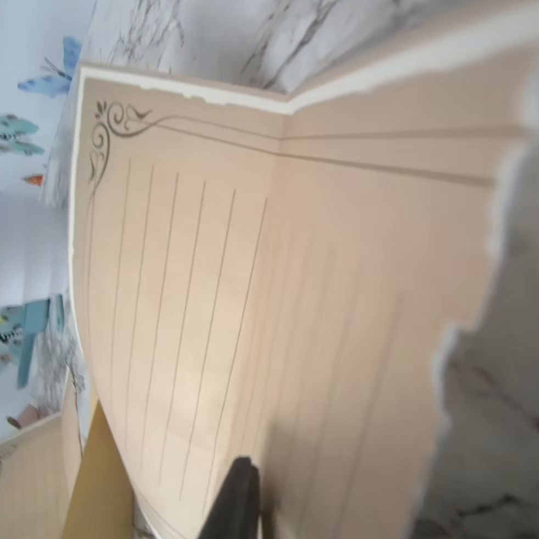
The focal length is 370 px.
> How far does the hand need to go straight ahead to be even with the lined tan sheet at (x=256, y=262)? Round it. Use a full sentence.
Ignoring sideways offset, the lined tan sheet at (x=256, y=262) is ahead of the fingertips along the gripper's pointing direction by 4 cm.
> how do i move the hand so it points straight at the lined tan sheet at (x=256, y=262), left/right and up/down
Round it. Use a full sentence.
In its own frame, the gripper should go toward the lined tan sheet at (x=256, y=262) by 1 cm left and 4 cm up.
